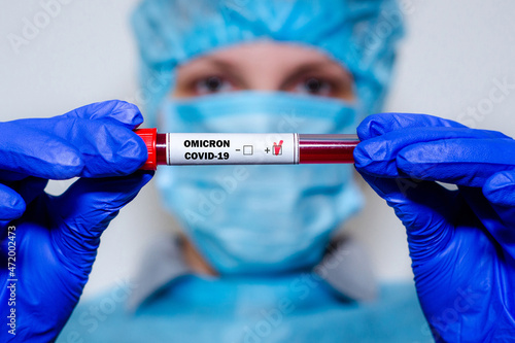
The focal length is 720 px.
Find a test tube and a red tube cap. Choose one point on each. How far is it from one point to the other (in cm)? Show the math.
Test tube: at (244, 147), depth ≈ 30.4 cm
Red tube cap: at (149, 146), depth ≈ 30.2 cm
Offset across the image ≈ 4.0 cm
Depth offset = 30.4 - 30.2 = 0.2 cm
Total distance = √(offset across the image² + depth offset²) = √(4.0² + 0.2²) = 4.0 cm
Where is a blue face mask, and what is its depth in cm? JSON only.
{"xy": [260, 193], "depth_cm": 41.0}
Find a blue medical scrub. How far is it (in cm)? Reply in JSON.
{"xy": [246, 305], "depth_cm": 44.3}
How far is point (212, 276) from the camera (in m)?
0.452
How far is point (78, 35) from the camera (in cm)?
42.2
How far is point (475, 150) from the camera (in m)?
0.299
